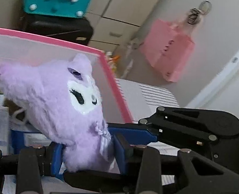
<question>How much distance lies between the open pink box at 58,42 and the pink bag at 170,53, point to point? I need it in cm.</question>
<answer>about 89.9 cm</answer>
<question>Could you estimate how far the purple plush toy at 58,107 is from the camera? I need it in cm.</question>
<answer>about 11.4 cm</answer>
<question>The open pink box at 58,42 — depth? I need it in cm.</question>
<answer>about 31.9 cm</answer>
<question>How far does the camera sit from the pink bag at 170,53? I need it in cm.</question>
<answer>about 111.3 cm</answer>
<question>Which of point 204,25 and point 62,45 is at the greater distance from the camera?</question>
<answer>point 204,25</answer>
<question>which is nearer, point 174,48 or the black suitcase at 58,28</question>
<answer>the black suitcase at 58,28</answer>
